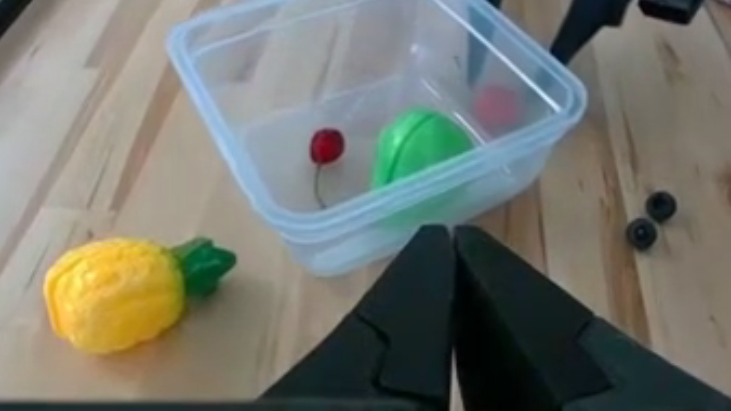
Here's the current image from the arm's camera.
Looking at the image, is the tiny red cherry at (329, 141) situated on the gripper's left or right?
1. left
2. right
1
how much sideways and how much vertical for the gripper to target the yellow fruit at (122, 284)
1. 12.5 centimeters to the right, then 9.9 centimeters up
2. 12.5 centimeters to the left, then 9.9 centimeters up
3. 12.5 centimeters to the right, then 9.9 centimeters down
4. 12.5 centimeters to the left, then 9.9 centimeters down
4
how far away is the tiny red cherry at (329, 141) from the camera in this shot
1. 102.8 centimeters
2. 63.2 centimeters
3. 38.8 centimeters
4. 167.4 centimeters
3
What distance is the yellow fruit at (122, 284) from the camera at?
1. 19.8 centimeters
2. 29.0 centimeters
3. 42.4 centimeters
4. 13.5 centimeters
2
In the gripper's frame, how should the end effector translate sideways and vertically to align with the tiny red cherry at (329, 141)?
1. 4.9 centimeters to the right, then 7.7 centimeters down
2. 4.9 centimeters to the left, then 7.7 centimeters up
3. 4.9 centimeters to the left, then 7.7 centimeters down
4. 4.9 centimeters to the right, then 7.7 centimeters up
3
